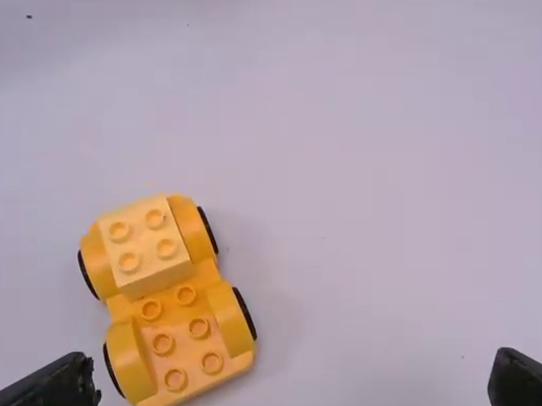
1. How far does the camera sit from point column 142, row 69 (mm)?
Looks like 291 mm.
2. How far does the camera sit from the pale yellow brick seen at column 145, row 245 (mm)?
Looks like 177 mm.
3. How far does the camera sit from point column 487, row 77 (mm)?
Looks like 295 mm.
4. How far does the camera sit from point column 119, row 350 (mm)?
Looks like 160 mm.
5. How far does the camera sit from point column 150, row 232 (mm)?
Looks like 181 mm.
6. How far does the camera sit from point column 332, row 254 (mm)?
Looks like 218 mm.
